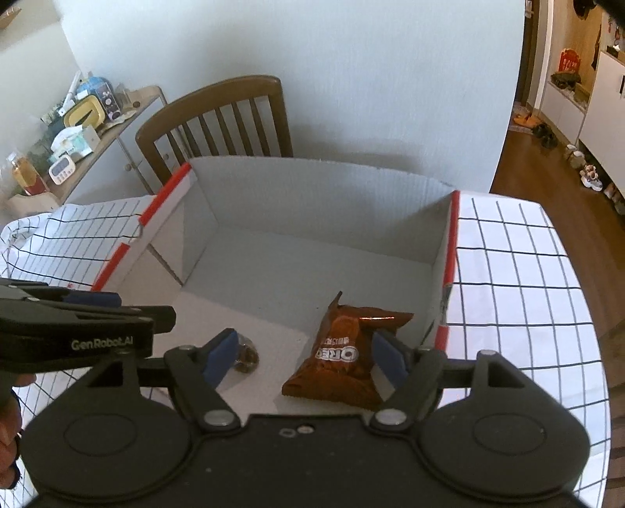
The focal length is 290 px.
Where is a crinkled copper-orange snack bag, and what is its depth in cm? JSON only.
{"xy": [337, 369], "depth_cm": 19.9}
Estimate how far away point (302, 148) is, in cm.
104.5
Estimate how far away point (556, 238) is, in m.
0.28
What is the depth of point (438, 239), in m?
0.26
